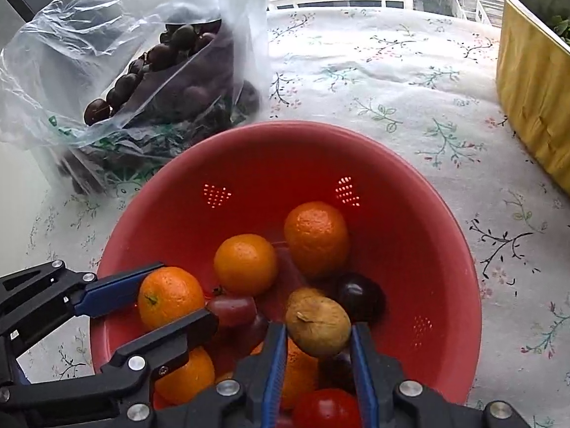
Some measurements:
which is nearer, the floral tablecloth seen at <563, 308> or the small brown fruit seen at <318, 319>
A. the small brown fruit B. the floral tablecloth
A.
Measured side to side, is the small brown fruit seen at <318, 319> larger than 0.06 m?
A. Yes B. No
B.
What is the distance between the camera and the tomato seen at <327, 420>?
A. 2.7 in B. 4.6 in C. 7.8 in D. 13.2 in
B.
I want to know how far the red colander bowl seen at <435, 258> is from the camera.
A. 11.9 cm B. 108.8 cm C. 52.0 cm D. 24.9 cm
A.
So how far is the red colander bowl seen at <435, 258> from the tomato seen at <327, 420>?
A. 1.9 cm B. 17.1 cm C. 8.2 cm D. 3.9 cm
C.
